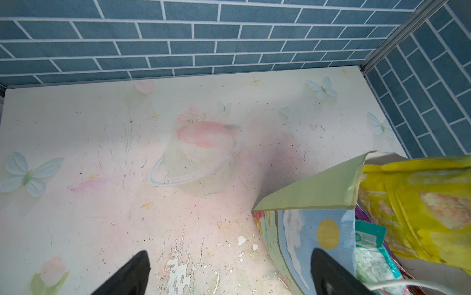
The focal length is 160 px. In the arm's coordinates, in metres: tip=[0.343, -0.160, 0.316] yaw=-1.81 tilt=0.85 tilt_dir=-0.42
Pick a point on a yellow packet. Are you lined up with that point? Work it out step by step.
Yellow packet: pixel (421, 220)
Where the gripper would land if it went straight down: (203, 231)
Gap right in the picture ≈ 0.233 m
Gap up in the picture ≈ 0.018 m
Picture right, in the arm's axes = (cos(yaw), sin(yaw)) = (cos(-1.81), sin(-1.81)) = (-0.237, -0.972)
Picture up, in the arm's axes = (-sin(yaw), cos(yaw)) = (0.972, -0.237)
Move = gap right × picture right + gap up × picture up = 0.233 × (-0.237, -0.972) + 0.018 × (0.972, -0.237) = (-0.038, -0.231) m
Target = tip + move = (0.343, -0.160) + (-0.038, -0.231) = (0.305, -0.391) m
Distance to move = √((-0.038)² + (-0.231)²) = 0.234 m
Lined up (within 0.02 m)? 0.234 ≥ 0.02, so no
